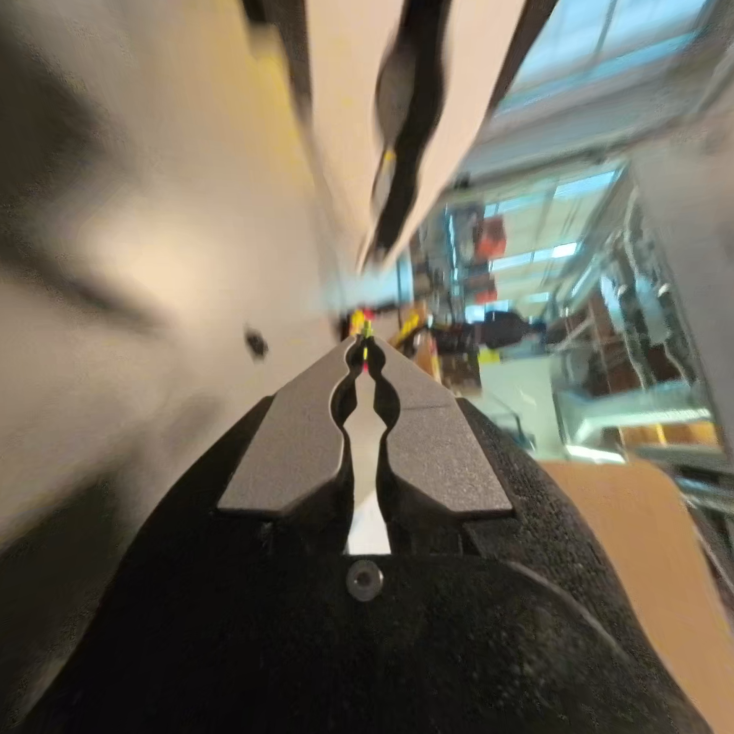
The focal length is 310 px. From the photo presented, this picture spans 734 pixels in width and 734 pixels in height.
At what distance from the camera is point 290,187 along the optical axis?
0.221m

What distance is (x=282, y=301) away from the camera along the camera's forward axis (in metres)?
0.193

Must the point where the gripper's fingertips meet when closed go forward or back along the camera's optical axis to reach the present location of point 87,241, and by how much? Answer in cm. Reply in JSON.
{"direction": "back", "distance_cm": 6.0}

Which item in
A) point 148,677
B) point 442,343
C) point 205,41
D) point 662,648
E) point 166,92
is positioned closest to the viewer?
point 148,677

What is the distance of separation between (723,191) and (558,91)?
1561 millimetres

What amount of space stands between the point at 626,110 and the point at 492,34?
3.971 meters

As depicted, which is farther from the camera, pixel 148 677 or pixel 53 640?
pixel 53 640

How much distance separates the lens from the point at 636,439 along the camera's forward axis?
4.458 m

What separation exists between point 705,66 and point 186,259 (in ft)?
14.422

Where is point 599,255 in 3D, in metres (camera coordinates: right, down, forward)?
(3.155, -1.509, 4.183)

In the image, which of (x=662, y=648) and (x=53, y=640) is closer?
(x=53, y=640)

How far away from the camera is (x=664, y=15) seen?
2312 mm

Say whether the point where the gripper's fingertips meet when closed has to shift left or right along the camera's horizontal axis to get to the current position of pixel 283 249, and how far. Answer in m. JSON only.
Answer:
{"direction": "left", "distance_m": 0.054}

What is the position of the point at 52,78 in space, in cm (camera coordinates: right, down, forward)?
(-9.3, -8.5, 9.1)

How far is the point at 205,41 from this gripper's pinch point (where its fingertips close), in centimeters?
17.1

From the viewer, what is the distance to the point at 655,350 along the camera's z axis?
11.855 ft

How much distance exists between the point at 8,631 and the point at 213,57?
0.237 m

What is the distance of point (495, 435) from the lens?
0.270ft

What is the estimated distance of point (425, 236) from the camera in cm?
447.8

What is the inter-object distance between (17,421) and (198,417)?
0.052 metres

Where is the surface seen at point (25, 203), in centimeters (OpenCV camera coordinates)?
(-9.0, -4.3, 8.1)

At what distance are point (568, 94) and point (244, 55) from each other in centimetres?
388.2

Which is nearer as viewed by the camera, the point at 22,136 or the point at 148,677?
the point at 148,677

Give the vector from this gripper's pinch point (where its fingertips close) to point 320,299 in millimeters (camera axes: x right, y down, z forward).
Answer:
(-36, -40, 92)

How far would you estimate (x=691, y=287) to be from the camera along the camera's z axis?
7.750ft

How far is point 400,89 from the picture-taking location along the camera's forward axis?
4.35 inches

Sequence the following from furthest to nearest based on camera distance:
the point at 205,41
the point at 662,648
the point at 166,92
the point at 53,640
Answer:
the point at 662,648 > the point at 205,41 > the point at 166,92 > the point at 53,640
